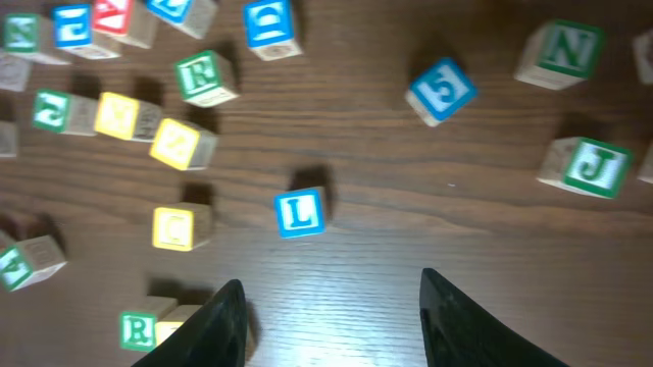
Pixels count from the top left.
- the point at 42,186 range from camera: 0.29 metres
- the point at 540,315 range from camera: 0.23 metres
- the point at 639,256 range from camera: 0.22 metres
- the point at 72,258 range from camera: 0.29 metres
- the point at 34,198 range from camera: 0.30 metres
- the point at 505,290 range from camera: 0.24 metres
